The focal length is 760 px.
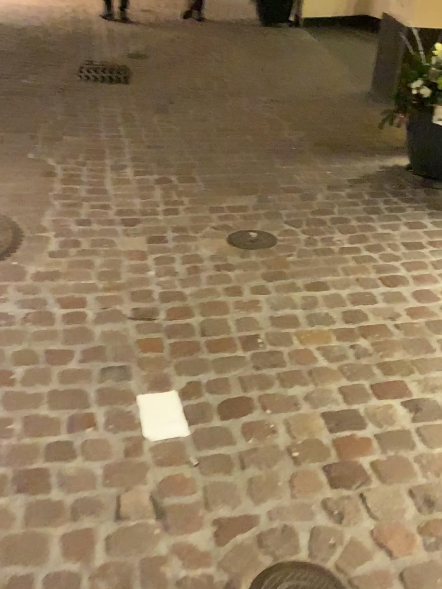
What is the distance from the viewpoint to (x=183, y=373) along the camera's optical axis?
2221 mm

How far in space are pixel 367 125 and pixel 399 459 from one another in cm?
330

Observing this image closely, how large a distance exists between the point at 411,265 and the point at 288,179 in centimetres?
110

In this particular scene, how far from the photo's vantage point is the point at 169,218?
10.9 ft

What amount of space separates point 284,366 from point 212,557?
30.0 inches

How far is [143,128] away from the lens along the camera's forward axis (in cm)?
452

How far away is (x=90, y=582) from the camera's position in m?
1.53

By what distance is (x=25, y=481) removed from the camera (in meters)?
1.79

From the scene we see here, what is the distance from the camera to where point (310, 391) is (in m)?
2.13

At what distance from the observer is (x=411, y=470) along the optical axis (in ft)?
6.00

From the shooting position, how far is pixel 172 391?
7.02 ft

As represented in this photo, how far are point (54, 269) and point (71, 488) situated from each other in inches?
47.7

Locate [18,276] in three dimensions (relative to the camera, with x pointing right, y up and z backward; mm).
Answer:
(-719, 64, -2756)

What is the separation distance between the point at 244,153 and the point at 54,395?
93.8 inches

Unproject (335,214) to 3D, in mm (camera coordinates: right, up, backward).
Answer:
(505, 352, -3373)

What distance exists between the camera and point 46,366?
2.23 m

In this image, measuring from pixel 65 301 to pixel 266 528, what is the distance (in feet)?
4.00

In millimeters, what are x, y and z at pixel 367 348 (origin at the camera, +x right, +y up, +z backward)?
(454, -167, -2343)
